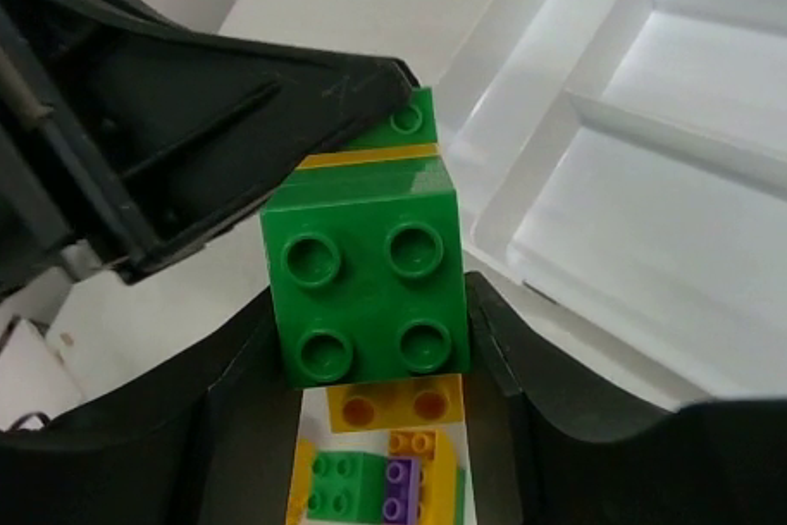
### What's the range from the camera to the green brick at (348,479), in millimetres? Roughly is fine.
317 mm

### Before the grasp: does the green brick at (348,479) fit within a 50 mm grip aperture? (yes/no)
yes

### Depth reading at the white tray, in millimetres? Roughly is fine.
357 mm

